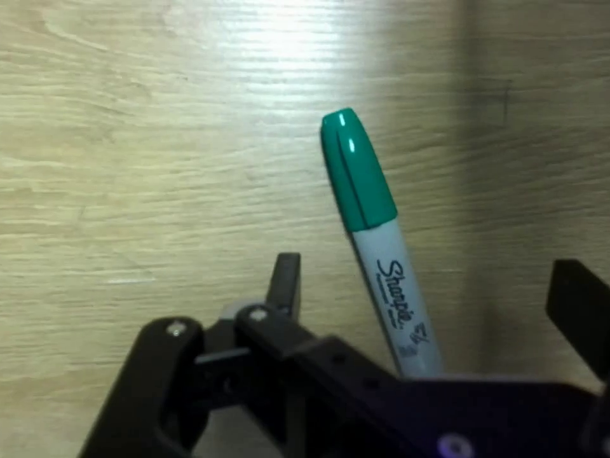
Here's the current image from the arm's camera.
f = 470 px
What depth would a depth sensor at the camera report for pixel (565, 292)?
Approximately 14.5 centimeters.
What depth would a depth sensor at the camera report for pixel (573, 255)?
Approximately 22.0 centimeters.
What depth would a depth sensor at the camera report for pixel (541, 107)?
Approximately 21.3 centimeters.
